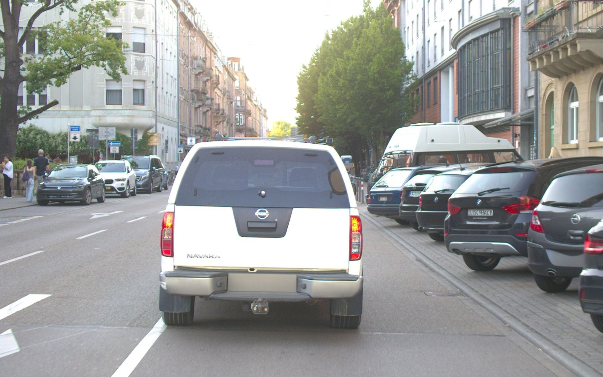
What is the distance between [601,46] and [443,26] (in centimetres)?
4294

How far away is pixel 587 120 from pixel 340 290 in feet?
86.1

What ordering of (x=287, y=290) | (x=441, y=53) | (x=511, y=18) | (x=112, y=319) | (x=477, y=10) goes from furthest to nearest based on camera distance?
(x=441, y=53)
(x=477, y=10)
(x=511, y=18)
(x=112, y=319)
(x=287, y=290)

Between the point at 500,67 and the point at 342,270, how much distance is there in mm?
37980

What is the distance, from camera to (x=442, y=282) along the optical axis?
48.2ft

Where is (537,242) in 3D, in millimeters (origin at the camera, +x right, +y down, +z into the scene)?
(2690, 648, 12166)

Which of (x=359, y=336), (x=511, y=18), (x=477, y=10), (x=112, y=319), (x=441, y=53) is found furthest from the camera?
(x=441, y=53)

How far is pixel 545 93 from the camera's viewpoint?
39.2 metres

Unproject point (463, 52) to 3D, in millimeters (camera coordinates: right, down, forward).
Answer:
(9101, -7309, 59760)

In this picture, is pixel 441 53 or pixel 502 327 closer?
pixel 502 327

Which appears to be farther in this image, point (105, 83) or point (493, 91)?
point (105, 83)

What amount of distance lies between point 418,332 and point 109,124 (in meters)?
66.8

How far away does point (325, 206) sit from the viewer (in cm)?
880

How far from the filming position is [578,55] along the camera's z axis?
30302mm

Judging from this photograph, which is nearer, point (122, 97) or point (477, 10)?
point (477, 10)

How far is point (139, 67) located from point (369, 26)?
16.4 metres

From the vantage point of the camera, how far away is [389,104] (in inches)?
2746

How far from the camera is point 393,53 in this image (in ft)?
226

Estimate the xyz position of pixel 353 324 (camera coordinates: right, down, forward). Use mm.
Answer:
(478, 1236, 9572)

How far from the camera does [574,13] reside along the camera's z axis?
111 ft

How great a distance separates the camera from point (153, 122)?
75.4 m

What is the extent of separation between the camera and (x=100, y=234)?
22255mm

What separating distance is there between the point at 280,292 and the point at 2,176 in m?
31.8
